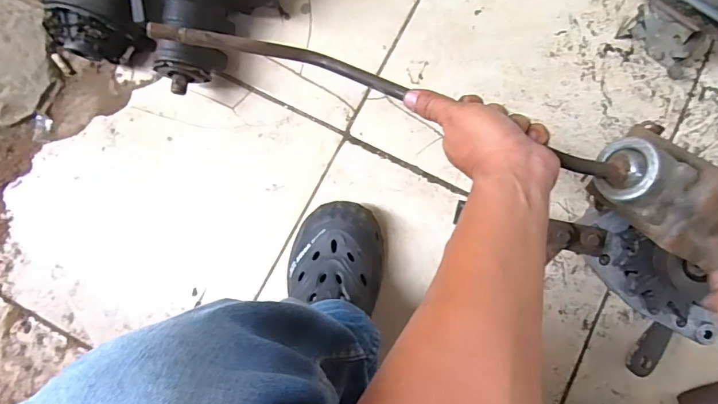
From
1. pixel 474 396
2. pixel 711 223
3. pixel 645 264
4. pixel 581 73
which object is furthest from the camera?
pixel 581 73

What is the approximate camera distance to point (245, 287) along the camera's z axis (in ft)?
2.06

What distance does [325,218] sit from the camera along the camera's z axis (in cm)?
56.7

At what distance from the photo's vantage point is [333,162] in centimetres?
62.9

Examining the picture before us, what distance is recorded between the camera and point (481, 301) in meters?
0.24

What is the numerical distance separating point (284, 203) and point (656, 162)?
44.3 cm

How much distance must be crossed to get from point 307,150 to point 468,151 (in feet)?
1.13

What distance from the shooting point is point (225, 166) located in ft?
2.11

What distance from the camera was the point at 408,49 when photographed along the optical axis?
62.7 centimetres

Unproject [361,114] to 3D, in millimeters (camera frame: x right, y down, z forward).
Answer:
(5, -123, 627)

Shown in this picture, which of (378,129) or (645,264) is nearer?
(645,264)

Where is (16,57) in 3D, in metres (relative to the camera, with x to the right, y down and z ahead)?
(-0.460, -0.199, 0.658)

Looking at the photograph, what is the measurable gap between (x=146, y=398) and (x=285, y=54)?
302 millimetres

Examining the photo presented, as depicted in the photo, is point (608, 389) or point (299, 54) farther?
point (608, 389)

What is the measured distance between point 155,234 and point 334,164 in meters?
0.26

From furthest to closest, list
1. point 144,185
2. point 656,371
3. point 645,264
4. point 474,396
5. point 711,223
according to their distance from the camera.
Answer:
point 144,185
point 656,371
point 645,264
point 711,223
point 474,396

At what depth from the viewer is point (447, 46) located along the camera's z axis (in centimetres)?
61.8

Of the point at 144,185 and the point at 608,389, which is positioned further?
the point at 144,185

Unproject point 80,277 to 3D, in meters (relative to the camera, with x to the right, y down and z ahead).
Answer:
(-0.367, 0.098, 0.656)

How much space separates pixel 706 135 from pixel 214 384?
656 millimetres

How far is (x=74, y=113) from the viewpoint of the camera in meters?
0.67

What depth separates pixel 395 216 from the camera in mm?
608

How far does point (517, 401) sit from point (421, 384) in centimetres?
4.7
